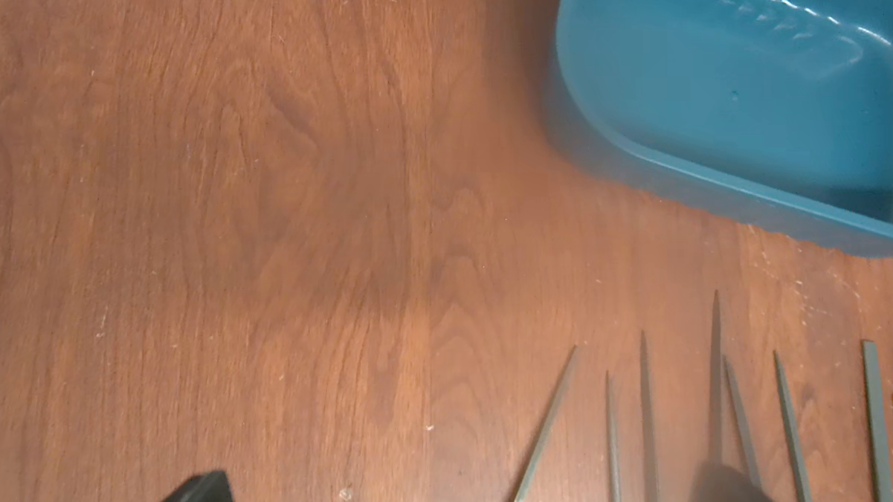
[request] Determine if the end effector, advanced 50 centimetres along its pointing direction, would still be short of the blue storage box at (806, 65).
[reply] Nope
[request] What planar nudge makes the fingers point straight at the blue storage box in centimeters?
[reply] right by 20.4; up by 1.9
